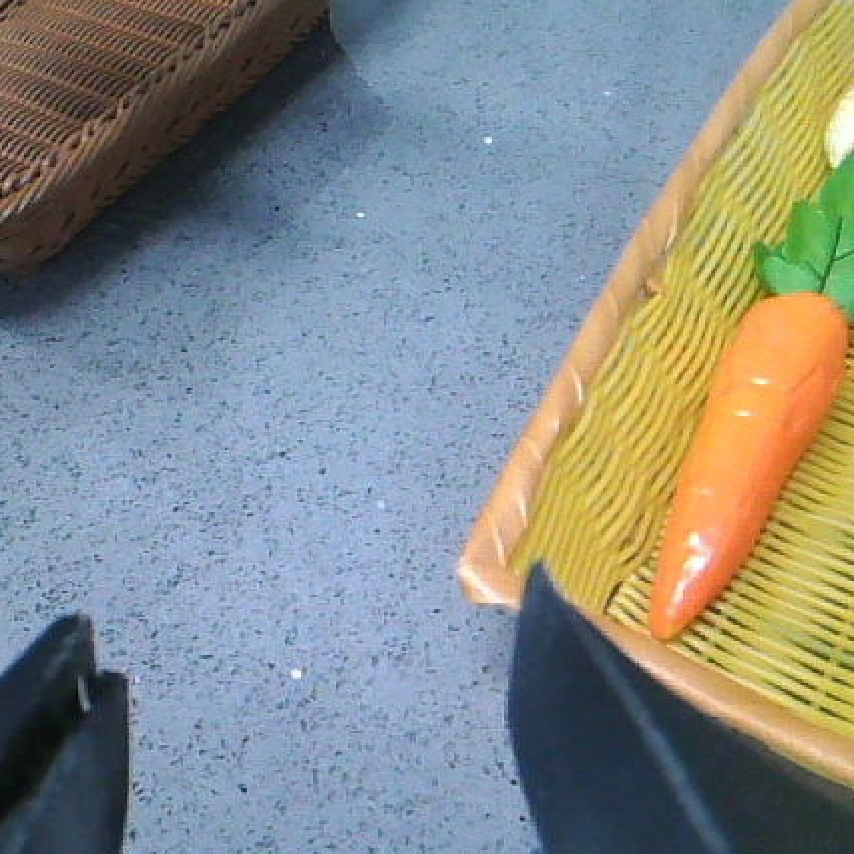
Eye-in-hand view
- the toy carrot distance along gripper axis (inches): 8.8
- fingertips → the yellow basket at pixel (816, 652) (inches): 9.8
- the toy carrot L/R: right
